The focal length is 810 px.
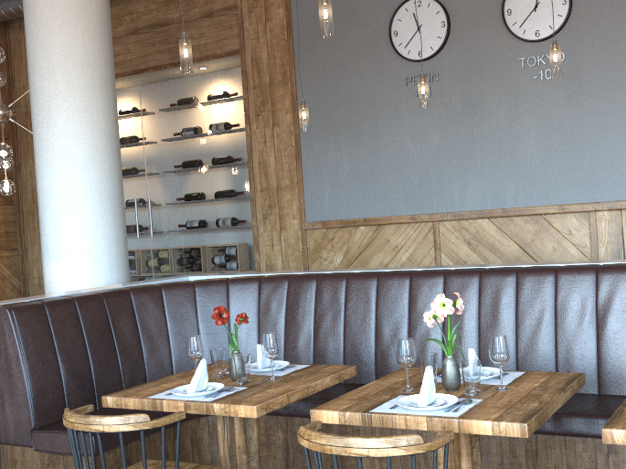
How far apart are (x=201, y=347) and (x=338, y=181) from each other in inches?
150

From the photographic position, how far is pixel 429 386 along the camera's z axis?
9.91 feet

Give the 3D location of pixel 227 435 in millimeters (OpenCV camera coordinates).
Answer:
(-399, 937, 3794)

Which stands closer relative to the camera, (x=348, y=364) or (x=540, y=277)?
(x=540, y=277)

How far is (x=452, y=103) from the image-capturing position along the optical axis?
6.82 m

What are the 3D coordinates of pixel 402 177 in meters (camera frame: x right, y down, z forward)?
(0.79, -0.50, 7.10)

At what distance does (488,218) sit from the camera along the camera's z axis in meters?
6.70

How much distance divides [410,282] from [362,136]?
283 cm

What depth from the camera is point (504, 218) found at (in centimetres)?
662

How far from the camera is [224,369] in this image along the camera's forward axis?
3.93 m

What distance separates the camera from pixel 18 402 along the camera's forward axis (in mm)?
4321

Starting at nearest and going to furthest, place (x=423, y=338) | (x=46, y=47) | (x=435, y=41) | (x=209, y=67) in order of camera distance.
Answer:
1. (x=423, y=338)
2. (x=46, y=47)
3. (x=435, y=41)
4. (x=209, y=67)

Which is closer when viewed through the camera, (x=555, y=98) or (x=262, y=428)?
(x=262, y=428)

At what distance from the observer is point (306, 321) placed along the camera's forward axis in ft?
16.5

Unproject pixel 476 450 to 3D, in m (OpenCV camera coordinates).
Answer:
(0.66, 0.87, 3.24)

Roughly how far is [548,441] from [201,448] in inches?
79.0

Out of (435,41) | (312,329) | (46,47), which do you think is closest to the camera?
(312,329)

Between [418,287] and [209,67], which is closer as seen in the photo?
[418,287]

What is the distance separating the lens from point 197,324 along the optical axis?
521cm

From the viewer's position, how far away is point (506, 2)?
21.4 ft

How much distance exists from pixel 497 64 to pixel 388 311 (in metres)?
2.84

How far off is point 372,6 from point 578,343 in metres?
4.07

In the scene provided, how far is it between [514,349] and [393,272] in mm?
872
